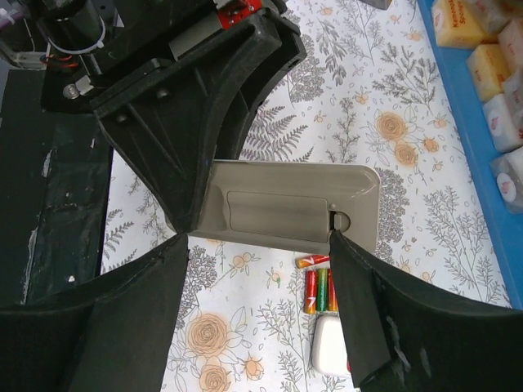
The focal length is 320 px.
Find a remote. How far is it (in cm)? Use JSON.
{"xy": [359, 197], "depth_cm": 15.1}
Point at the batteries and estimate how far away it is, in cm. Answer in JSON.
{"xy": [319, 289], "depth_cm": 33.0}
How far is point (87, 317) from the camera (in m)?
0.06
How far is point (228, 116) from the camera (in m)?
0.19
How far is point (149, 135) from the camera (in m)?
0.16
